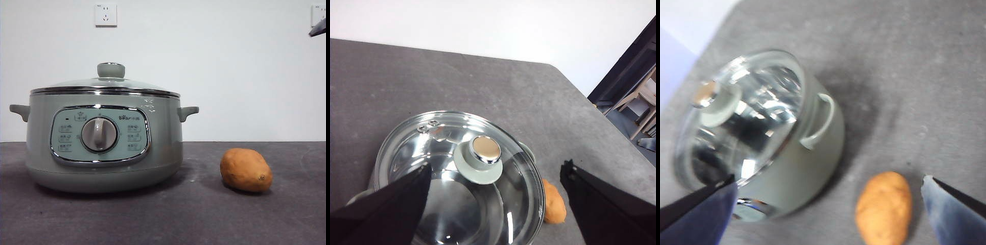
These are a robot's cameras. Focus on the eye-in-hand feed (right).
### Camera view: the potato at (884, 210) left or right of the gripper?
Right.

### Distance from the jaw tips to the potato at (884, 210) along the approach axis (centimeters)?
Around 14cm.

